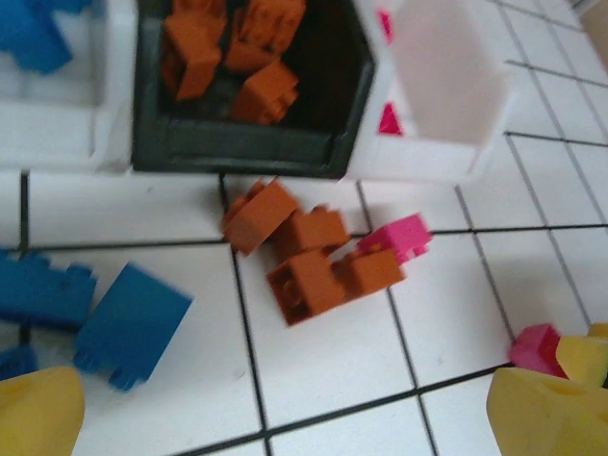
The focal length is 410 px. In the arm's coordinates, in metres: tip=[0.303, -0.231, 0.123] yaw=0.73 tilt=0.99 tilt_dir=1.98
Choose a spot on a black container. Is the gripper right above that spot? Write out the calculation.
Black container: at (188, 136)
Where the gripper would land: (172, 413)
Gap right in the picture ≈ -0.016 m (as if seen from straight overhead; perspective puts the point's pixel right of the landing spot)
Gap up in the picture ≈ 0.118 m
Picture right, in the arm's axes = (cos(yaw), sin(yaw)) = (cos(0.73), sin(0.73)) = (0.745, 0.667)
Picture up, in the arm's axes = (-sin(yaw), cos(yaw)) = (-0.667, 0.745)
Move = gap right × picture right + gap up × picture up = -0.016 × (0.745, 0.667) + 0.118 × (-0.667, 0.745) = (-0.091, 0.077) m
Target = tip + move = (0.303, -0.231) + (-0.091, 0.077) = (0.212, -0.154) m
Distance to move = √((-0.091)² + 0.077²) = 0.119 m
Lined up (within 0.02 m)? 0.119 ≥ 0.02, so no
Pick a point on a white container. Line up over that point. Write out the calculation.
White container: at (17, 119)
Where the gripper would land: (172, 413)
Gap right in the picture ≈ -0.084 m
Gap up in the picture ≈ 0.104 m
Picture right, in the arm's axes = (cos(yaw), sin(yaw)) = (cos(0.73), sin(0.73)) = (0.745, 0.667)
Picture up, in the arm's axes = (-sin(yaw), cos(yaw)) = (-0.667, 0.745)
Move = gap right × picture right + gap up × picture up = -0.084 × (0.745, 0.667) + 0.104 × (-0.667, 0.745) = (-0.132, 0.021) m
Target = tip + move = (0.303, -0.231) + (-0.132, 0.021) = (0.171, -0.210) m
Distance to move = √((-0.132)² + 0.021²) = 0.134 m
Lined up before the move (within 0.02 m)? 0.134 ≥ 0.02, so no
